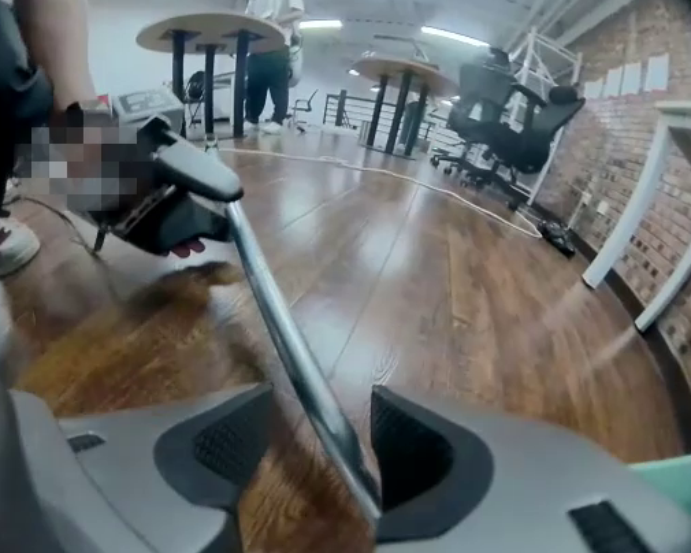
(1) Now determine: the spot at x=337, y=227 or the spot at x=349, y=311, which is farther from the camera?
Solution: The spot at x=337, y=227.
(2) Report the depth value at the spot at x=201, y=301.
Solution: Approximately 177 millimeters.
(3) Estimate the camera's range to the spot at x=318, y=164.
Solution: Approximately 692 millimeters.
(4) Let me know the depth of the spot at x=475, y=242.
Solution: Approximately 430 millimeters.
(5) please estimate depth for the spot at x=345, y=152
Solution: Approximately 1071 millimeters.
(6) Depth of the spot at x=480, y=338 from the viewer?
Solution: Approximately 213 millimeters.
